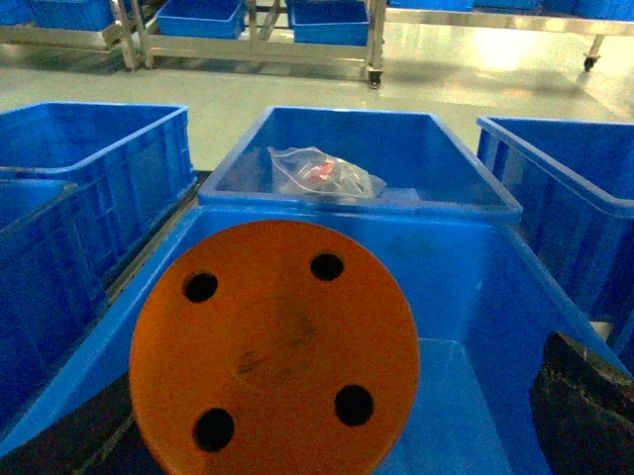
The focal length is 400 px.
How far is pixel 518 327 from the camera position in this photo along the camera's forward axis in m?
0.354

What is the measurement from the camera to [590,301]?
491mm

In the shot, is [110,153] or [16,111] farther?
[16,111]

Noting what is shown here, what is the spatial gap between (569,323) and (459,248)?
0.483 feet

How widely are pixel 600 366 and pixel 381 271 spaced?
0.160 ft

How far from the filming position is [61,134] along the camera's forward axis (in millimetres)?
869

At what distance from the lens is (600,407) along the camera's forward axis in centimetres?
7.8

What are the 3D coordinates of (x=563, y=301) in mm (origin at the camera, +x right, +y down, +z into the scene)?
(183, 43, 302)

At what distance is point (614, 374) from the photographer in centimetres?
7.4

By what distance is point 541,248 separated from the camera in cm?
59.2

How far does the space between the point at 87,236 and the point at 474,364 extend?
0.494m

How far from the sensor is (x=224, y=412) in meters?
0.066

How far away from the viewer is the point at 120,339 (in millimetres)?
253

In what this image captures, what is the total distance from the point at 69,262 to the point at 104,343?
25.6 centimetres

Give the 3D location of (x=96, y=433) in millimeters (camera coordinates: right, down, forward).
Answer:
(-39, 33, 68)

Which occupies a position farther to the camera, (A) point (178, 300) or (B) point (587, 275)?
(B) point (587, 275)

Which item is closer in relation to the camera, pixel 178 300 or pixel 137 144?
pixel 178 300
